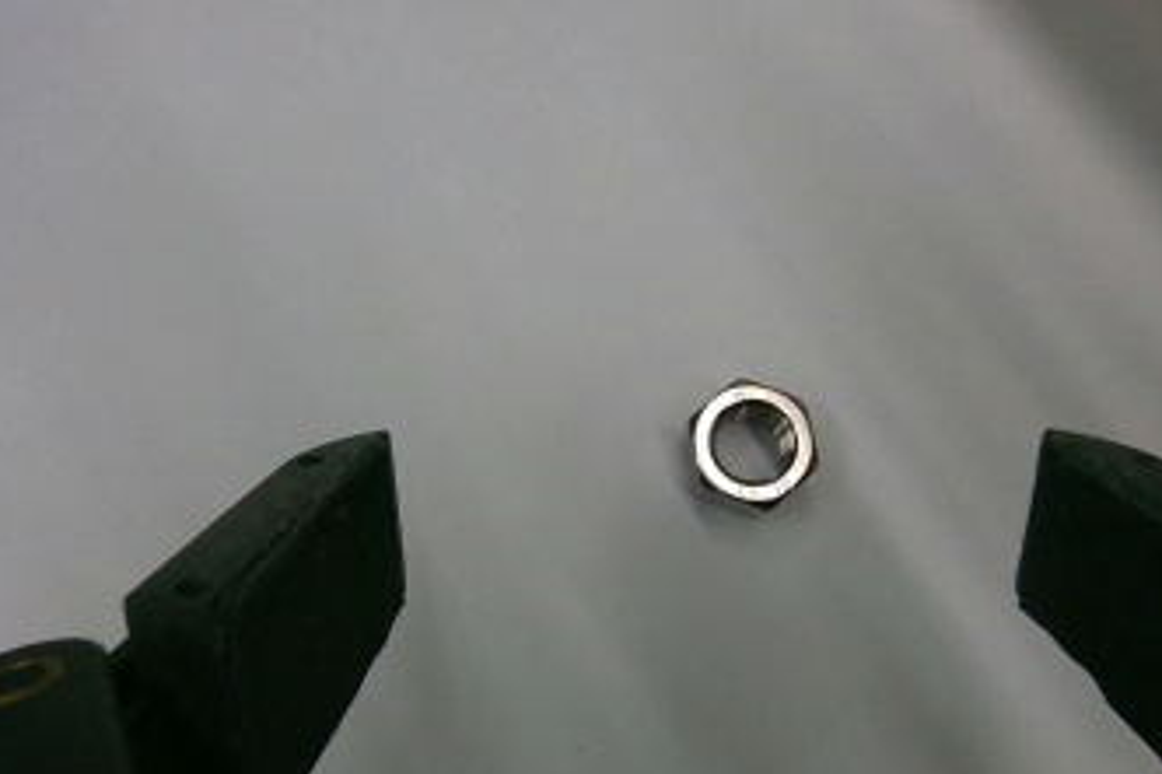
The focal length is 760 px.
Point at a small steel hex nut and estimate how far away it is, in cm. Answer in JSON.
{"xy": [754, 404], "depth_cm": 13.5}
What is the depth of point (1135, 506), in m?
0.078
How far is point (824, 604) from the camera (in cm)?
13.4
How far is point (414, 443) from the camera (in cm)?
14.0
